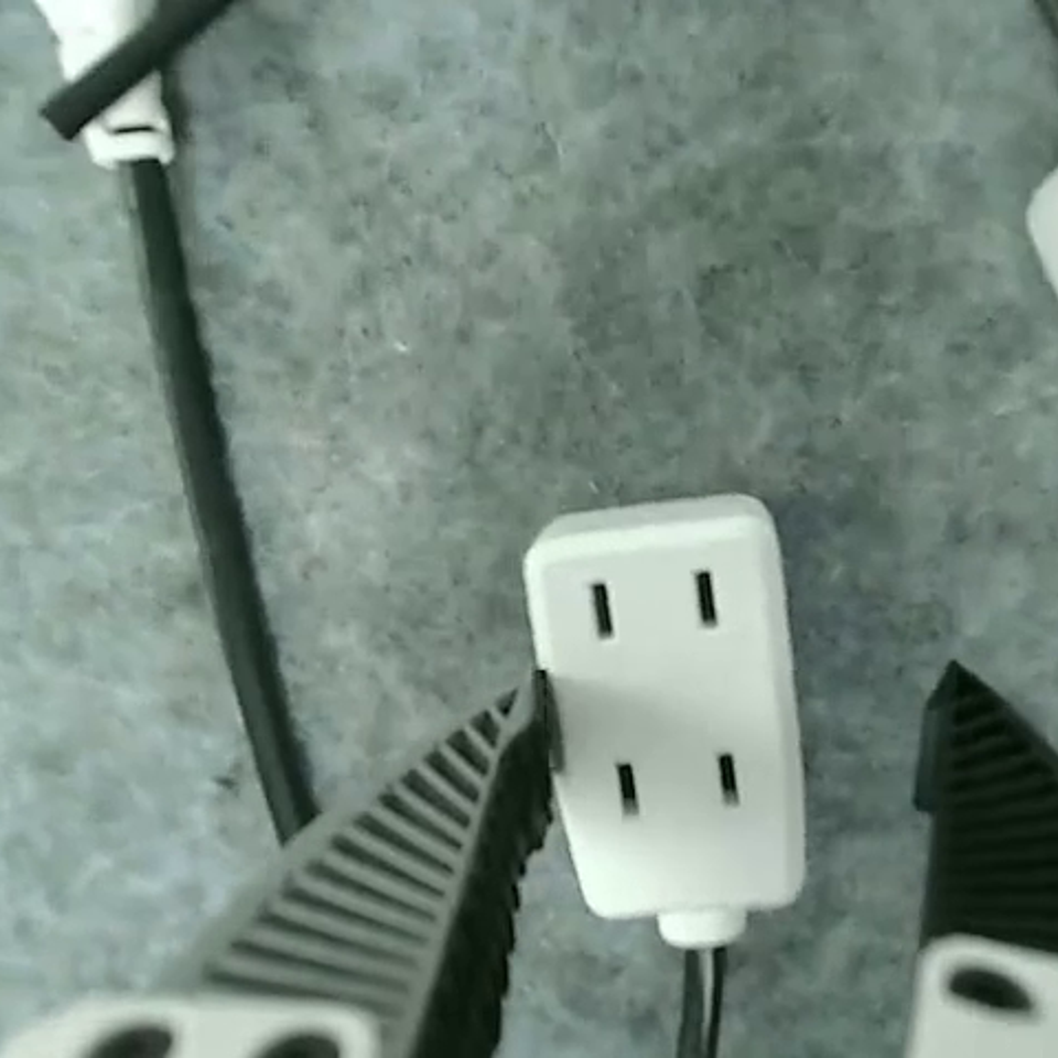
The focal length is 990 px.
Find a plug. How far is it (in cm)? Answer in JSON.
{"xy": [657, 600], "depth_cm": 11.2}
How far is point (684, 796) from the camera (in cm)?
11.5
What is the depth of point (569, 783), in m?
0.116
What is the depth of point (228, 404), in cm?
13.0
